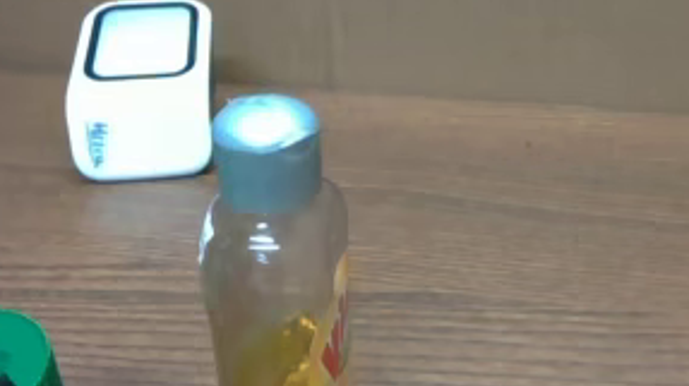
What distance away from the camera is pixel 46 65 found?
72.0 cm

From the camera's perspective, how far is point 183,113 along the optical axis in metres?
0.512

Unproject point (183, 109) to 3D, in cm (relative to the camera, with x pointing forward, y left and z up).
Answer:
(51.2, 10.2, 5.5)

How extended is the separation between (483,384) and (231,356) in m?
0.148

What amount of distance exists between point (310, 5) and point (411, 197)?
0.212 m

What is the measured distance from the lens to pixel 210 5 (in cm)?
64.9

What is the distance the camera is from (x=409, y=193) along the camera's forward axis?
0.506 metres

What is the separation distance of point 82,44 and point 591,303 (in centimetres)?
37.1

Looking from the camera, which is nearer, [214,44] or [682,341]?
[682,341]

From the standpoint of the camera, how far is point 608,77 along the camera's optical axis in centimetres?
59.1

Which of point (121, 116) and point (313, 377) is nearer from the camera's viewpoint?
point (313, 377)

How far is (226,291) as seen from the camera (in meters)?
0.238

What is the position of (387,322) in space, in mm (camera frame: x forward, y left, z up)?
(396, -23, -64)

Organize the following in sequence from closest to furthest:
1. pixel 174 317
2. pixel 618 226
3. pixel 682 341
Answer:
pixel 682 341, pixel 174 317, pixel 618 226

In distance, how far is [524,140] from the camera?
56.5 centimetres

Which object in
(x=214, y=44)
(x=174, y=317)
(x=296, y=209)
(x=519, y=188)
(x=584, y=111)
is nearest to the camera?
(x=296, y=209)

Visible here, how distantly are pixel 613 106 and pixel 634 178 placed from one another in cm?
11.2

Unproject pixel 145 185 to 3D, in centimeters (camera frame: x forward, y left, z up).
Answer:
(52.6, 12.9, 0.6)

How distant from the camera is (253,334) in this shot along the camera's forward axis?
0.240 metres

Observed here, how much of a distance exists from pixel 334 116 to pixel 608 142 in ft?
0.686

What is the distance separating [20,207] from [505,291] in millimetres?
305

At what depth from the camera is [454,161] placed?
1.769 feet

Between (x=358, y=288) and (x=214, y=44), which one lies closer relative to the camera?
(x=358, y=288)
